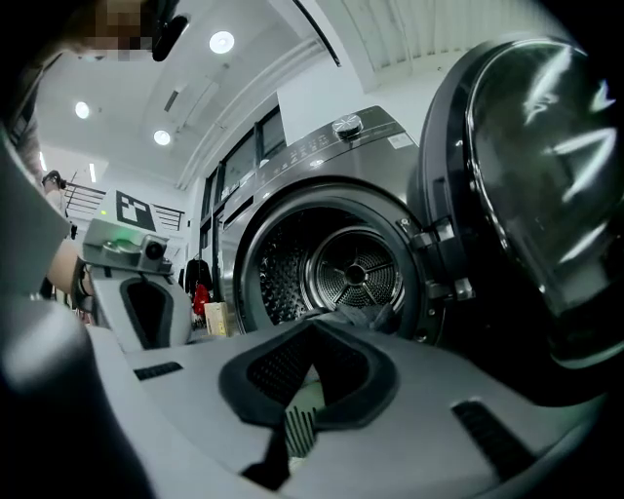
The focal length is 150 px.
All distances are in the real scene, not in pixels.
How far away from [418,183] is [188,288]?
343.5cm

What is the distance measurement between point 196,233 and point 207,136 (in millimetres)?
2654

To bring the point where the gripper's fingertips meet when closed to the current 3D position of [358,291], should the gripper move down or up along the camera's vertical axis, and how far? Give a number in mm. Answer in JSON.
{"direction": "down", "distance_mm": 167}

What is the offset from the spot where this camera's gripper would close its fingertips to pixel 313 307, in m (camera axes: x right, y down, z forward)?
(0.015, 0.266, 0.624)

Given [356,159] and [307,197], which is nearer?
[356,159]

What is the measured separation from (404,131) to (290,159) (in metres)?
0.265

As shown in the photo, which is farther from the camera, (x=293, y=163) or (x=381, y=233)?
(x=293, y=163)

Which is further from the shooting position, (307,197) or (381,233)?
(307,197)

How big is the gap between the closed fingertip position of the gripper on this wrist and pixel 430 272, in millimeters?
189

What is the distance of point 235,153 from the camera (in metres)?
3.420

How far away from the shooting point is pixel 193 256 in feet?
10.666

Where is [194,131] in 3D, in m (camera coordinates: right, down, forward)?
(-3.045, -2.999, 2.587)

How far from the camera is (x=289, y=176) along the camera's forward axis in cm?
32.1

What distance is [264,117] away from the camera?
9.479 ft

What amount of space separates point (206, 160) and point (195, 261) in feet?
10.234

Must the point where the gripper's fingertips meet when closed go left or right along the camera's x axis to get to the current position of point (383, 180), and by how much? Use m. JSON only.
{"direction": "right", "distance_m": 0.129}

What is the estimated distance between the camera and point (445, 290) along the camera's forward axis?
140 millimetres

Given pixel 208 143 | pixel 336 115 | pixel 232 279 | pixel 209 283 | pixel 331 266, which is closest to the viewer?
pixel 232 279

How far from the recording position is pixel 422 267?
7.27 inches

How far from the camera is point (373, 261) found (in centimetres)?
66.1

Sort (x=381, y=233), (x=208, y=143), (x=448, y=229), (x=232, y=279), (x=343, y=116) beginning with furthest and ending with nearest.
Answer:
(x=208, y=143) > (x=232, y=279) > (x=343, y=116) > (x=381, y=233) > (x=448, y=229)

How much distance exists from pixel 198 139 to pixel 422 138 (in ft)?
16.439

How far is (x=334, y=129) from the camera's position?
0.883ft

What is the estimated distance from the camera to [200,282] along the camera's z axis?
2.471 meters

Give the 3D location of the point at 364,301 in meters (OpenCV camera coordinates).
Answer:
(0.249, 0.263, 0.651)

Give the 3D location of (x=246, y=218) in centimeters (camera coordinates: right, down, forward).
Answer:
(-18.4, -7.8, 38.8)

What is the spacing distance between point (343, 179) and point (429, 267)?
209 mm
